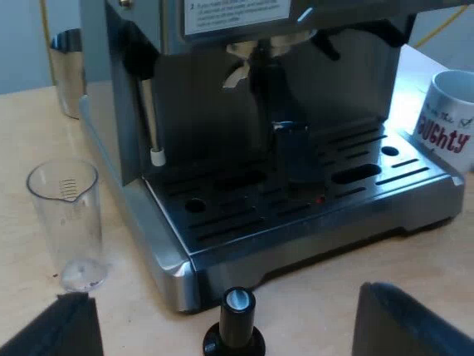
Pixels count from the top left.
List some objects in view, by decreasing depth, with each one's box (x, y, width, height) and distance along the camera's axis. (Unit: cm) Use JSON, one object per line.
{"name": "white mug", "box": [413, 71, 61, 102], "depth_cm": 55.9}
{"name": "silver espresso machine", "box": [80, 0, 388, 312], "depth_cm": 50.4}
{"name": "clear measuring cup", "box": [27, 159, 80, 132], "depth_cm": 41.2}

